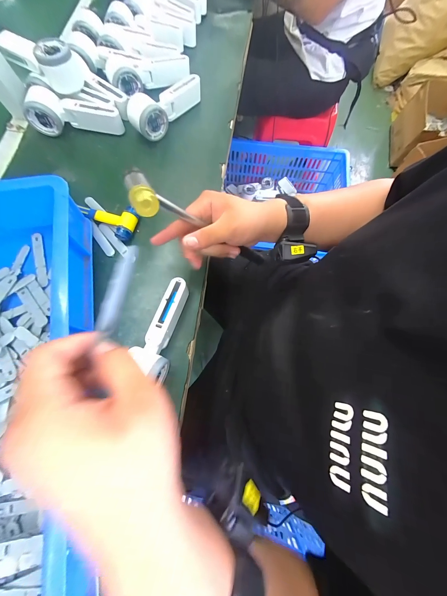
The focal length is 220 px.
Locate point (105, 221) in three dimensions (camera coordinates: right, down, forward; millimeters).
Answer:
(-201, -131, 379)

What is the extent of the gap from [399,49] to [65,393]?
236.5cm

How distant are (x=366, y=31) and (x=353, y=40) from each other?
0.04 m

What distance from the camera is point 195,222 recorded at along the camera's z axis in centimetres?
27.8

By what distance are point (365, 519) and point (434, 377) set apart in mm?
114

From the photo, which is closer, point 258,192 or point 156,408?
point 156,408

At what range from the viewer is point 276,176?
3.393 feet

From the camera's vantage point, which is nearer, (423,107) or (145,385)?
(145,385)

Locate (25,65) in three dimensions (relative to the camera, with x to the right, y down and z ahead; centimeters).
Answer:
(-35.6, -41.8, 40.1)

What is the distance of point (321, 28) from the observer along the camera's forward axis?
630mm

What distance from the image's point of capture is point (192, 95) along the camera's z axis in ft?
1.48

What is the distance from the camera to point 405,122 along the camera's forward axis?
140.0 cm

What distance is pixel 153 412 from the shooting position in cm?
14.2

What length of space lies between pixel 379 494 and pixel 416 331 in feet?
0.41

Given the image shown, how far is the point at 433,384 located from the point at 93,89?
2.177ft

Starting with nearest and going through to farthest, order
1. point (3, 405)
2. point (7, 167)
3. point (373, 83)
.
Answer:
1. point (3, 405)
2. point (7, 167)
3. point (373, 83)

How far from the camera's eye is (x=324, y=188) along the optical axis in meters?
1.05

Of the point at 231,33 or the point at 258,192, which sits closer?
the point at 231,33

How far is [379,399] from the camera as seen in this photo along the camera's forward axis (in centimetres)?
18.2

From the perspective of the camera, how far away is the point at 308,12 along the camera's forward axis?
1.933 ft

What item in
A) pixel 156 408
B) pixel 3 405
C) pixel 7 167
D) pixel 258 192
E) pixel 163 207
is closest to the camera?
pixel 156 408

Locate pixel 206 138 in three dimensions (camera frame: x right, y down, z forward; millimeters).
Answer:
(-38, -350, 489)

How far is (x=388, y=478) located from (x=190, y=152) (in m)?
0.58
